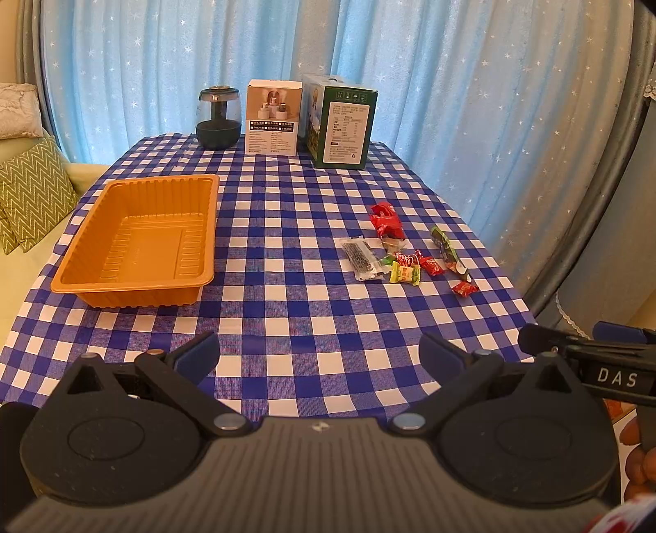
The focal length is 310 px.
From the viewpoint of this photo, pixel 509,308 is 42.5 centimeters away.
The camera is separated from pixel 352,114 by 64.1 centimeters.
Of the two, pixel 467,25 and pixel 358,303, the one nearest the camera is pixel 358,303.
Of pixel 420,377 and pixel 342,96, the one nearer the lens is pixel 420,377.
